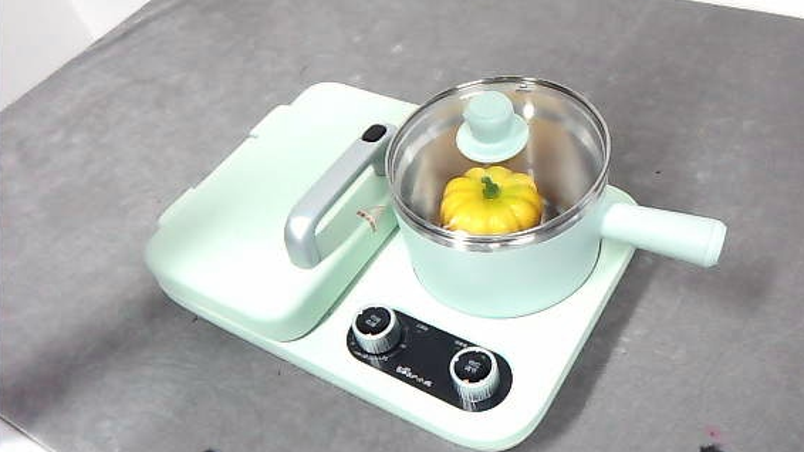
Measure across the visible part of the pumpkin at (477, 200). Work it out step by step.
Physical span ≈ 7.5 cm
Edge pixels: (442, 200), (540, 200)
Span in the image = 540 - 442 = 98 px
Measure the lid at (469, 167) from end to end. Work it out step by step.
Physical span ≈ 15.5 cm
Edge pixels: (392, 182), (610, 142)
Span in the image = √((610 - 392)² + (182 - 142)²) = 222 px
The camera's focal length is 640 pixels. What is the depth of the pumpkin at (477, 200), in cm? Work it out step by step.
Distance = focal length × physical span / span in the image = 640 × 7.5 / 98 = 49.0 cm
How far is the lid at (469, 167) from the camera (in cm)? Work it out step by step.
Distance = focal length × physical span / span in the image = 640 × 15.5 / 222 = 44.7 cm
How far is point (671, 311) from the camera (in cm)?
52.6
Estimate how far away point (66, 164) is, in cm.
74.1
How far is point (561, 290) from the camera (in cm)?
46.8
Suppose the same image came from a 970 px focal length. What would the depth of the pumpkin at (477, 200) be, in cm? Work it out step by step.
Distance = focal length × physical span / span in the image = 970 × 7.5 / 98 = 74.2 cm
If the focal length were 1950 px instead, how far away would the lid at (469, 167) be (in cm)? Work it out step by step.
Distance = focal length × physical span / span in the image = 1950 × 15.5 / 222 = 136.1 cm
